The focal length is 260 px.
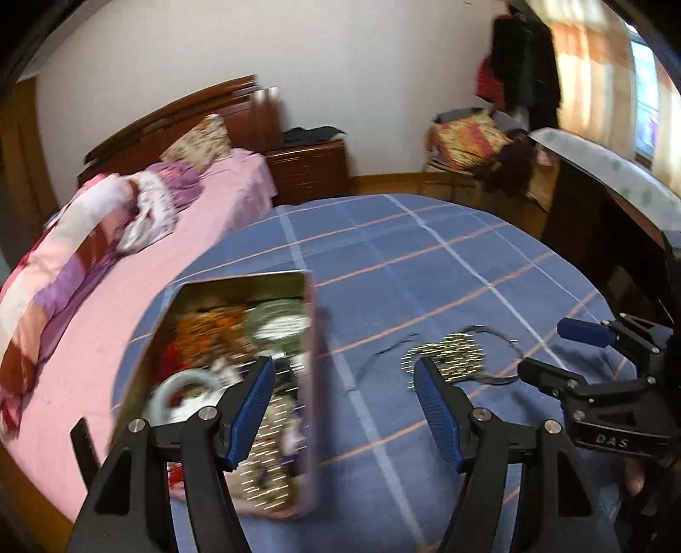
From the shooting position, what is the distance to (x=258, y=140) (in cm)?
149.7

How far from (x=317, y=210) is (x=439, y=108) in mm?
2100

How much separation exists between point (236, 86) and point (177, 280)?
180.1cm

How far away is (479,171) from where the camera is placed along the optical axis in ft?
3.583

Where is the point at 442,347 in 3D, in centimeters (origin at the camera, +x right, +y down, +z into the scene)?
(8.5, 4.6, 21.1)

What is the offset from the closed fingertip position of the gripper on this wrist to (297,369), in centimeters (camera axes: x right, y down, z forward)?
(-3.3, 2.1, 5.6)

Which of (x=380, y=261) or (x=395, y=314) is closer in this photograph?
(x=395, y=314)

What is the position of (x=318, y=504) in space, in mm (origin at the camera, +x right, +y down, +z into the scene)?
(-16, 138, 130)

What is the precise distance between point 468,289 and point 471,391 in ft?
0.396

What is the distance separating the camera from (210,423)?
0.067m

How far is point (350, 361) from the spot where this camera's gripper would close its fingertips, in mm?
90

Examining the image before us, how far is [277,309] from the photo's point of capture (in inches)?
9.86

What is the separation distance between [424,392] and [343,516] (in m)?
0.109

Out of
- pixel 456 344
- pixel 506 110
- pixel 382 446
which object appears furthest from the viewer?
pixel 506 110

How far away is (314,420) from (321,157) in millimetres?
1684

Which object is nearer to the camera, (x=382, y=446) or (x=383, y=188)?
(x=382, y=446)

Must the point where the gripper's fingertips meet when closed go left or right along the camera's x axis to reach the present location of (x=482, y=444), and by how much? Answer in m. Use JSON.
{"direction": "right", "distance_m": 0.041}

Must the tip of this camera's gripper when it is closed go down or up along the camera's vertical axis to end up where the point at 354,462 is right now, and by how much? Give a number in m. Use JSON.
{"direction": "down", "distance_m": 0.081}

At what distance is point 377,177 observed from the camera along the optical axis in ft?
6.803

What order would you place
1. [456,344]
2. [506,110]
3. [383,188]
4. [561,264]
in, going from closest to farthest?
[456,344] → [561,264] → [506,110] → [383,188]

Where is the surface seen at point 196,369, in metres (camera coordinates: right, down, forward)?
(-0.123, 0.064, 0.189)

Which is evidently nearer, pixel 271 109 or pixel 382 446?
pixel 382 446

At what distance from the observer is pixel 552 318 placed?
21.4 centimetres

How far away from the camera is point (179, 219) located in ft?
2.924

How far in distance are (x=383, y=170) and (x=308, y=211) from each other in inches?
75.65

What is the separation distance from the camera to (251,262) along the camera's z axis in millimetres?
325

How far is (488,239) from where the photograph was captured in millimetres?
322
